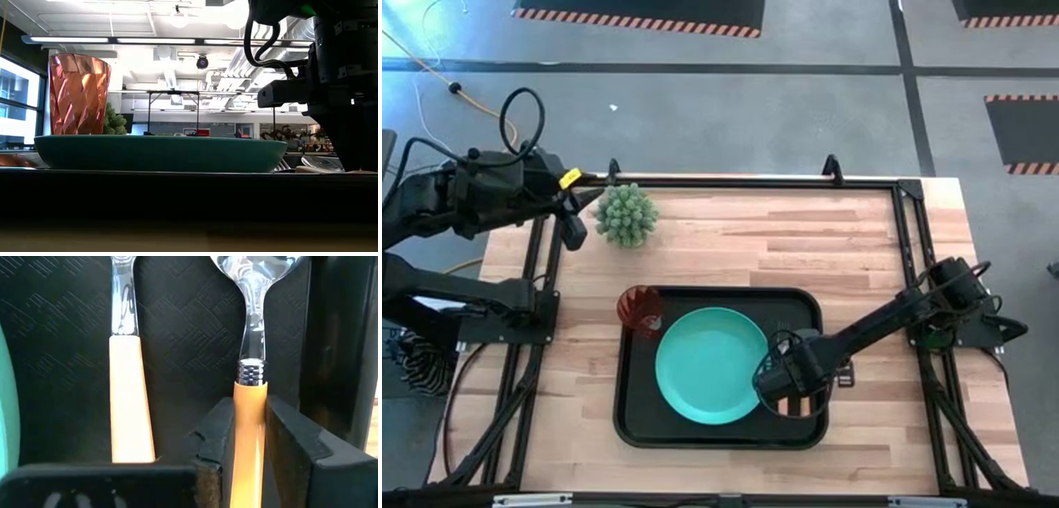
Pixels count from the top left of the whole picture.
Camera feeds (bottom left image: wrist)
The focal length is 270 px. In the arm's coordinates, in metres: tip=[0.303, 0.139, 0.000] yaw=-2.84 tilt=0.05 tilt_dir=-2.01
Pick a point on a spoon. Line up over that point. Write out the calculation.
Spoon: at (258, 263)
Spot straight below the gripper: (251, 406)
Error right in the image: about 0.000 m
Error up in the image: about 0.056 m
Image right, in the arm's axes = (cos(yaw), sin(yaw)) = (cos(-2.84), sin(-2.84)) = (-0.955, -0.297)
Image up, in the arm's axes = (-sin(yaw), cos(yaw)) = (0.297, -0.955)
Move = error right * image right + error up * image up = 0.000 * (-0.955, -0.297) + 0.056 * (0.297, -0.955) = (0.017, -0.053) m
Goal = tip + move = (0.303, 0.139) + (0.017, -0.053) = (0.320, 0.086) m
Distance to move = sqrt(0.017^2 + (-0.053)^2) = 0.056 m
Lined up to begin with (within 0.02 m)? 0.056 >= 0.02, so no
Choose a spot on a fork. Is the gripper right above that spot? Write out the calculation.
Fork: at (124, 337)
Spot straight below the gripper: (251, 406)
Error right in the image: about -0.048 m
Error up in the image: about 0.031 m
Image right, in the arm's axes = (cos(yaw), sin(yaw)) = (cos(-2.84), sin(-2.84)) = (-0.955, -0.297)
Image up, in the arm's axes = (-sin(yaw), cos(yaw)) = (0.297, -0.955)
Move = error right * image right + error up * image up = -0.048 * (-0.955, -0.297) + 0.031 * (0.297, -0.955) = (0.055, -0.015) m
Goal = tip + move = (0.303, 0.139) + (0.055, -0.015) = (0.358, 0.124) m
Distance to move = sqrt(0.055^2 + (-0.015)^2) = 0.057 m
Lined up (within 0.02 m)? 0.057 >= 0.02, so no
